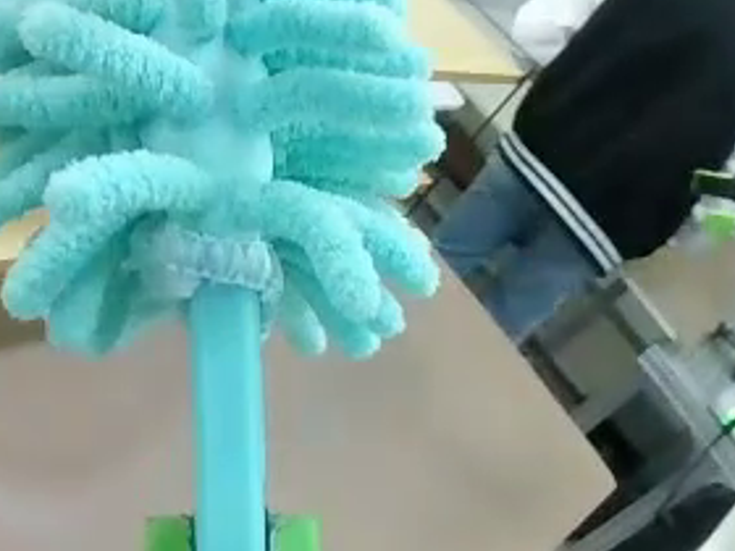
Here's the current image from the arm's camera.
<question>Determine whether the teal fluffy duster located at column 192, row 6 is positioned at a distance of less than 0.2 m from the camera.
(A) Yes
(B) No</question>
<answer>A</answer>
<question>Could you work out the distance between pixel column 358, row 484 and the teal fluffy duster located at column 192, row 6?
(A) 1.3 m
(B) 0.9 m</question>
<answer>B</answer>
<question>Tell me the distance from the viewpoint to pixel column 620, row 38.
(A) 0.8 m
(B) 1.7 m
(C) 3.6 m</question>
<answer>B</answer>
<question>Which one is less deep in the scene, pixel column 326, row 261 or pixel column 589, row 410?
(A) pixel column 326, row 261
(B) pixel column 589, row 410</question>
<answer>A</answer>
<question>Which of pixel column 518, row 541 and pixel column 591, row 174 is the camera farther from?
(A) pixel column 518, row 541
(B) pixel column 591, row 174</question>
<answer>B</answer>
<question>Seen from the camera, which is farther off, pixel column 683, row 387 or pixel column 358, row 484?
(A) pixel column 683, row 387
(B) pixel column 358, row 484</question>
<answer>A</answer>
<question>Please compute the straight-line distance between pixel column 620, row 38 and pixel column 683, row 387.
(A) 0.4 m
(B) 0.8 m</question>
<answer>B</answer>
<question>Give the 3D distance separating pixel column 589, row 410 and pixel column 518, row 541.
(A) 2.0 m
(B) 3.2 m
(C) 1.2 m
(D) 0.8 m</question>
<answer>C</answer>
